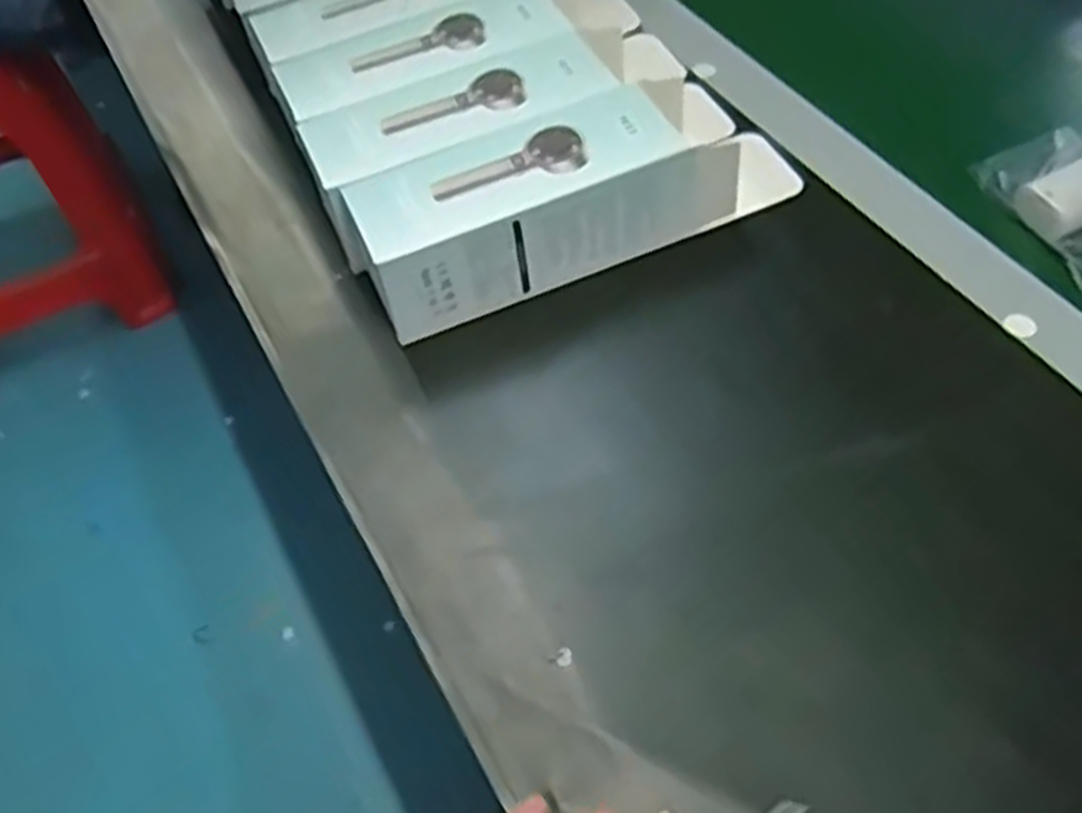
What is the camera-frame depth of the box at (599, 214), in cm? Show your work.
Opposite edges: (374, 287), (763, 141)
True size across the line of sight ≈ 21.3 cm
Apparent size = √((763 − 374)² + (287 − 141)²) = 415 px
Focal length ≈ 970 px
Depth = focal length × true size / apparent size = 970 × 21.3 / 415 = 49.8 cm
